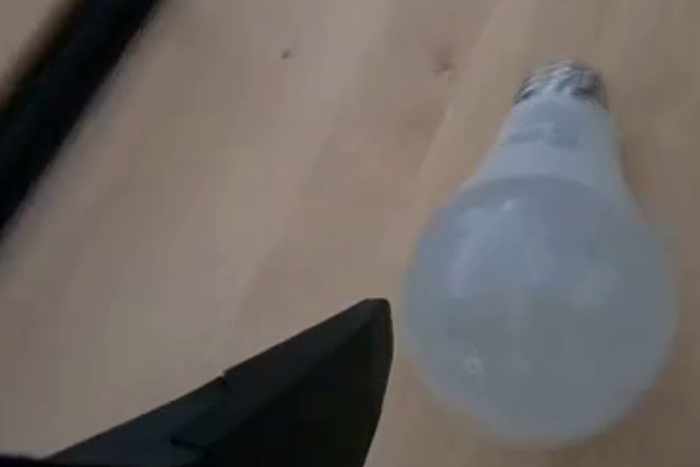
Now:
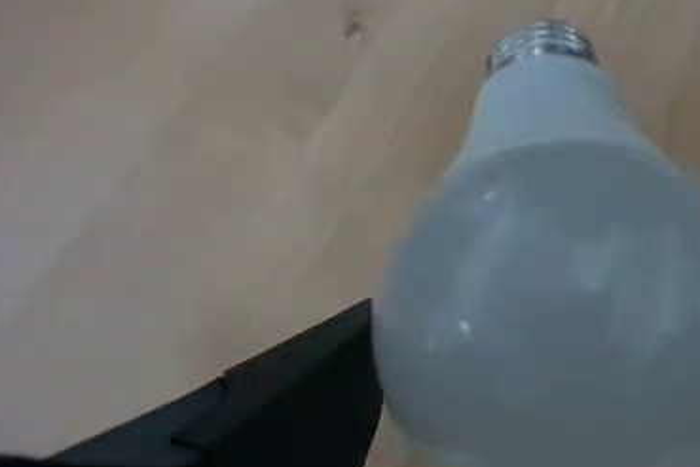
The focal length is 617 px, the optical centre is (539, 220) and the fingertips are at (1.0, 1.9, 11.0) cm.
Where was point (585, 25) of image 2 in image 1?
[628, 43]
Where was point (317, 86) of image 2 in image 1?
[421, 115]
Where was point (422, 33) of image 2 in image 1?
[497, 62]
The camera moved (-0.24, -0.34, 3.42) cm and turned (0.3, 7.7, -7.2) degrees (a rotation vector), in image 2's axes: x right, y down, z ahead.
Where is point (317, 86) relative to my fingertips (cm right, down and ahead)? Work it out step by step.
Same point in image 1: (421, 115)
Lens distortion: small
Without the rotation = (421, 115) rotated by (-0.3, -7.7, 7.2) degrees = (347, 95)
Disparity in x = 347 - 317 = 30 px
Pixels from centre = 347 - 539 = -192 px
Depth = (focal length * move right - pixels from centre * move ahead) / disparity = (617 * (-0.24) - (-192) * 3.42) / 30 = (-148.08 - (-656.64)) / 30 = 508.56 / 30 = 17.0 cm
Right of the camera = (x - centre x) * depth / focal length = (317 - 539) * 17.0 / 617 = -6.1 cm
Down from the camera = (y - centre y) * depth / focal length = (86 - 220) * 17.0 / 617 = -3.7 cm
Offset = (right, down, depth) - fingertips = (-6.1, -3.7, 17.0) - (1.0, 1.9, 11.0) = (-7.1, -5.6, 6.0) cm
Between the fingers? no
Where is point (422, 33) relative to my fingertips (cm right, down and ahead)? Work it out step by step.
Same point in image 1: (497, 62)
Lens distortion: small
Without the rotation = (497, 62) rotated by (-0.3, -7.7, 7.2) degrees = (433, 54)
Disparity in y = 54 - 33 = 21 px
Pixels from centre = 54 - 220 = -166 px
Depth = (focal length * move down - pixels from centre * move ahead) / disparity = (617 * (-0.34) - (-166) * 3.42) / 21 = (-209.78 - (-567.72)) / 21 = 357.94 / 21 = 17.0 cm
Right of the camera = (x - centre x) * depth / focal length = (422 - 539) * 17.0 / 617 = -3.2 cm
Down from the camera = (y - centre y) * depth / focal length = (33 - 220) * 17.0 / 617 = -5.2 cm
Offset = (right, down, depth) - fingertips = (-3.2, -5.2, 17.0) - (1.0, 1.9, 11.0) = (-4.2, -7.1, 6.0) cm
Between the fingers? no
